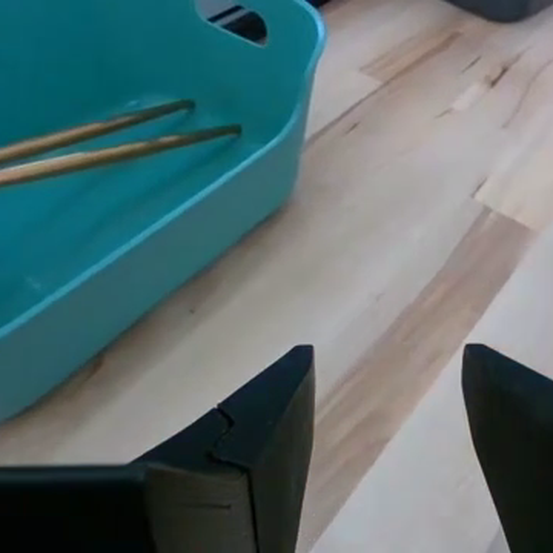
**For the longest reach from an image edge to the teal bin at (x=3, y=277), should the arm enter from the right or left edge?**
right

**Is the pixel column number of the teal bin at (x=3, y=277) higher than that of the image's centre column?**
no

